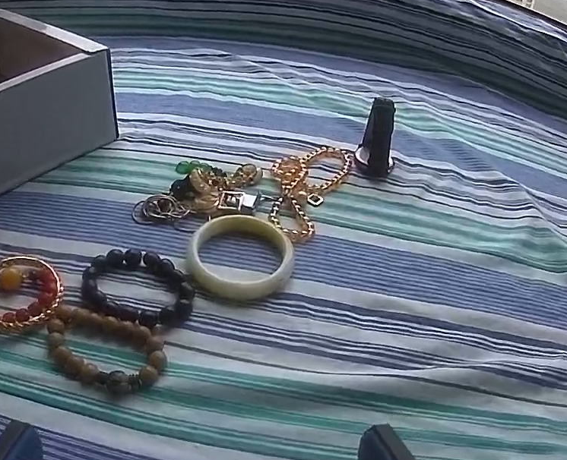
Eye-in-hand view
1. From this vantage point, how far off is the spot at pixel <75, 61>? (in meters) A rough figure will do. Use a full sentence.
The spot at pixel <75, 61> is at a depth of 0.38 m.
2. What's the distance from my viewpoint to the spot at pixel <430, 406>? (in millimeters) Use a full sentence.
The estimated depth of the spot at pixel <430, 406> from the camera is 283 mm.
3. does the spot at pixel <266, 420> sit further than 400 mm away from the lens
No.
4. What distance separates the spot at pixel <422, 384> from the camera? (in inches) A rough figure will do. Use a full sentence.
The camera is separated from the spot at pixel <422, 384> by 11 in.
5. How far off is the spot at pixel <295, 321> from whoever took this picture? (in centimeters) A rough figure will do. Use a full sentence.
In this image, the depth of the spot at pixel <295, 321> is roughly 32 cm.
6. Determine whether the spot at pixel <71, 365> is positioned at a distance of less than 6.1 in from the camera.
No.
